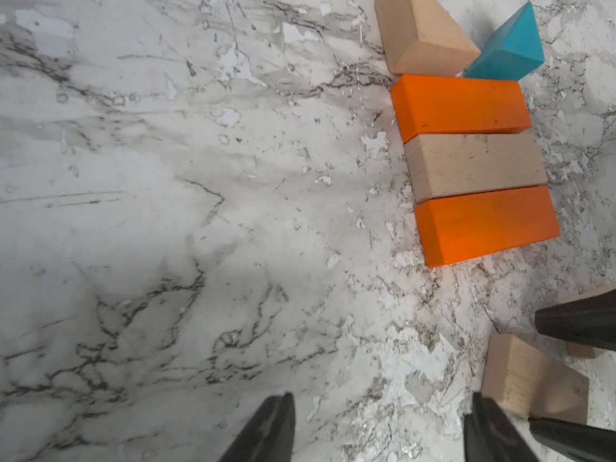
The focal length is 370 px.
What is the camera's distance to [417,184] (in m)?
0.171

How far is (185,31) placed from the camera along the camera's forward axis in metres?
0.152

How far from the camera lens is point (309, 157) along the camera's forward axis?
0.525 feet

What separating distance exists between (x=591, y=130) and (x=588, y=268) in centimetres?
10.5

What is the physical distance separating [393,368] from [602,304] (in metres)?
0.099

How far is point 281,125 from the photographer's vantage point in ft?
0.520

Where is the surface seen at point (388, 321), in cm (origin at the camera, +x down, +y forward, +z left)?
(3.6, 15.9, -3.6)

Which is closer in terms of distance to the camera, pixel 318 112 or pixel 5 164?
pixel 5 164

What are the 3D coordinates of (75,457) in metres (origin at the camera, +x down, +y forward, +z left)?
(0.058, 0.121, 0.062)

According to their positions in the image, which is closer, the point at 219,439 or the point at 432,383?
the point at 219,439

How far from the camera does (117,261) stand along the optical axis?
0.432 ft

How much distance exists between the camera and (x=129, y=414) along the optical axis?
0.126m

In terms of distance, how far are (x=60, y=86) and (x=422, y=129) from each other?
0.138m

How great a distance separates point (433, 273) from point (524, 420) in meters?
0.079

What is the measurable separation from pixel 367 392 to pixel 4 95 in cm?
15.5

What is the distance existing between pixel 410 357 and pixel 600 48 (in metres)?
0.312

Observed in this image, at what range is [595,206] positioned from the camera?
228 mm

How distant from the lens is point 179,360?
13.3 cm

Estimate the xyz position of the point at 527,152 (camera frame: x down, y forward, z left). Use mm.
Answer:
(-42, 190, -126)

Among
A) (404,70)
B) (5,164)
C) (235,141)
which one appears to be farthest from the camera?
(404,70)

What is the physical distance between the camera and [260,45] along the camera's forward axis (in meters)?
0.162

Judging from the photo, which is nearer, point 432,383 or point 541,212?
point 432,383

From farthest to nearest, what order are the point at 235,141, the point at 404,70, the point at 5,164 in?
the point at 404,70 → the point at 235,141 → the point at 5,164
